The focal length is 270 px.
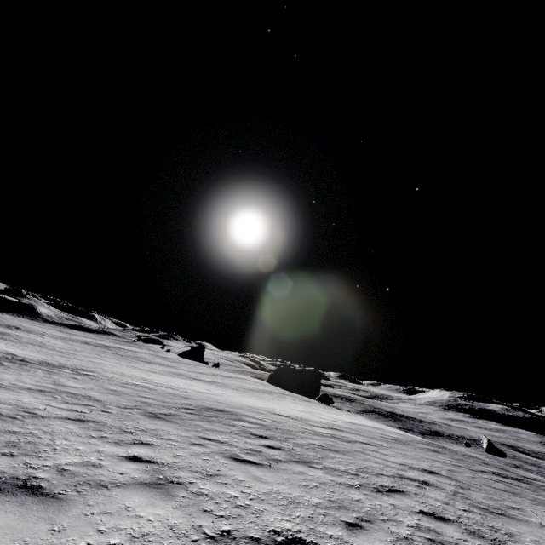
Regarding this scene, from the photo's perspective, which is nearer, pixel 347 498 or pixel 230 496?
pixel 230 496

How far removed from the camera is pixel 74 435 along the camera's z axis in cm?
576

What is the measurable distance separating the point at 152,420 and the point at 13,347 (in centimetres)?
2398

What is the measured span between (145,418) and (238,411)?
582cm

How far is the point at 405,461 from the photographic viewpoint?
9.92 m

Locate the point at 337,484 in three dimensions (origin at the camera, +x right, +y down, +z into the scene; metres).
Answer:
(1.42, 4.62, 5.92)

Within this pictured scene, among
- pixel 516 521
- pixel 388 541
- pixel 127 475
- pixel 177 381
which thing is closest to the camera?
pixel 388 541

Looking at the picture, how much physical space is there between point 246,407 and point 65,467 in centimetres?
1210

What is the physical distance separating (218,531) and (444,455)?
1661 centimetres

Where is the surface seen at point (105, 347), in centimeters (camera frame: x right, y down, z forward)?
(-3214, 1448, 5234)

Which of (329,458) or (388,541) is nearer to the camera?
(388,541)

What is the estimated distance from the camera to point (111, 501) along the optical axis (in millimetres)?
3607

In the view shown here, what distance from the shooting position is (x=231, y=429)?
30.2ft

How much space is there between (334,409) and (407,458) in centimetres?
2484

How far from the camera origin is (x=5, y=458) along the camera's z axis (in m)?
4.18

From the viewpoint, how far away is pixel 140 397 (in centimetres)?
1225

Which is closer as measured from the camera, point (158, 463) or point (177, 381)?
point (158, 463)

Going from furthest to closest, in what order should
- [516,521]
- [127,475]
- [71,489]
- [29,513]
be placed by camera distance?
[516,521] > [127,475] > [71,489] > [29,513]

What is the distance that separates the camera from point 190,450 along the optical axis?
6.25 m

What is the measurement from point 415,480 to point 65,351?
36.2 meters

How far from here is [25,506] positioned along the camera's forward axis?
316cm

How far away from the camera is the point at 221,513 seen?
3846mm

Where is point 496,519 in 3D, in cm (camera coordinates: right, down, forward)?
(484, 535, 590)
